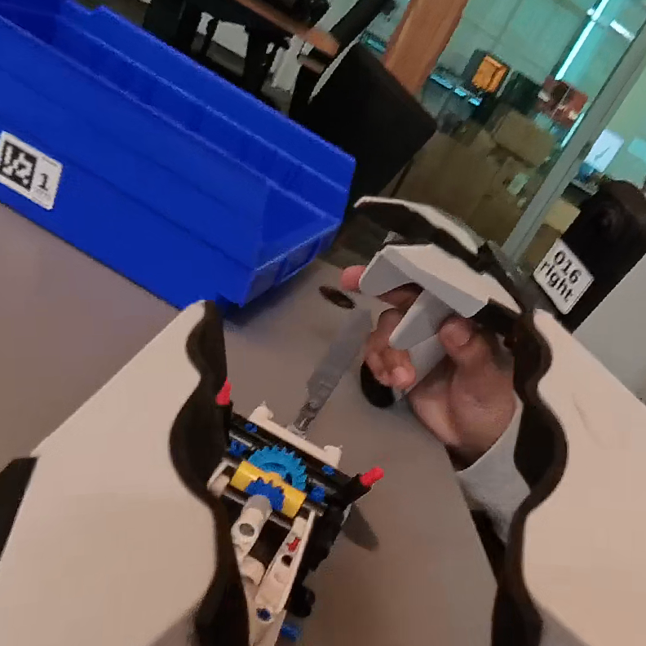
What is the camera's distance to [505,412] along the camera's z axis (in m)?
0.414

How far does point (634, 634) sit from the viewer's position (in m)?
0.063

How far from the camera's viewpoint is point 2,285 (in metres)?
0.354

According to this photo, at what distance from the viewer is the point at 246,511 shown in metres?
0.195

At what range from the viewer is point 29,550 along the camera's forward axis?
0.079m

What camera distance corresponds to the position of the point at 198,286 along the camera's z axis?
405mm

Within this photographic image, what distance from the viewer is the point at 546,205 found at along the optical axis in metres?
3.904

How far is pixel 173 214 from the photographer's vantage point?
0.393 m

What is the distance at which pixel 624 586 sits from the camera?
6.9cm
